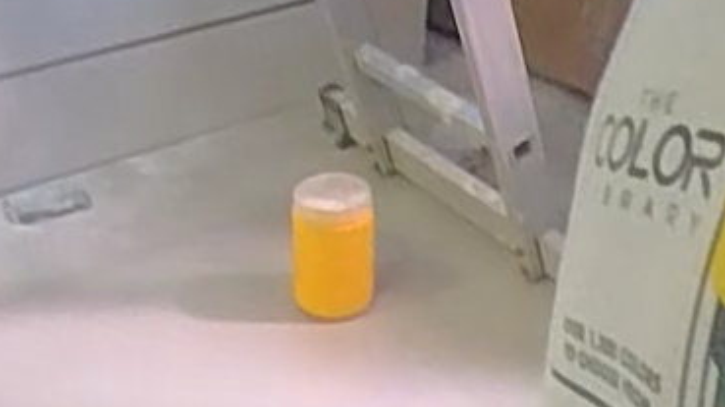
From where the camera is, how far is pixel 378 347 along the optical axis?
4.761ft

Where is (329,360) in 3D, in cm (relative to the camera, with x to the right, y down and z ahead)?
(-3.9, 18.5, 146.1)

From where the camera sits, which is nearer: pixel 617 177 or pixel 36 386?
pixel 617 177

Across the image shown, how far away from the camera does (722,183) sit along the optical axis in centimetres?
39.5

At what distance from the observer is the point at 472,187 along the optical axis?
1640mm

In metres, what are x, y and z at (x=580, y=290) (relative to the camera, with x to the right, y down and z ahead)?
(0.093, 0.037, 0.534)

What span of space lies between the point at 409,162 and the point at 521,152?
0.826 ft

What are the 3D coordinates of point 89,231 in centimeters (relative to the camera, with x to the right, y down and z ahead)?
(-35.4, 3.6, 160.8)

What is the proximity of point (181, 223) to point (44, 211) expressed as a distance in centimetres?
17.9

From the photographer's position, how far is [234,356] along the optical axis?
1.47m

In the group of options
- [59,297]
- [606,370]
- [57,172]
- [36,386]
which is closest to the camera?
[606,370]

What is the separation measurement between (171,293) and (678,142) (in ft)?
3.79

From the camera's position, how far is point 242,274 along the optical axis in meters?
1.53

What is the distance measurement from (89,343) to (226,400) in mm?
174

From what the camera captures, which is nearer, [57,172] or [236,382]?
[236,382]

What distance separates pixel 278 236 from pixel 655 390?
115.5cm

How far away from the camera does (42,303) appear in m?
1.50

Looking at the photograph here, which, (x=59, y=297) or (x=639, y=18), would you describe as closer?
(x=639, y=18)

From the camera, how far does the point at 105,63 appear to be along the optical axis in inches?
70.18

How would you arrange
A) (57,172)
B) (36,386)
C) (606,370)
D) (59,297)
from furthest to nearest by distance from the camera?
(57,172), (59,297), (36,386), (606,370)

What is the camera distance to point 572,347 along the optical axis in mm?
488

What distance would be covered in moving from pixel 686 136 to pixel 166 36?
146.5 cm

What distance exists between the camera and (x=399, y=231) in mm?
1658
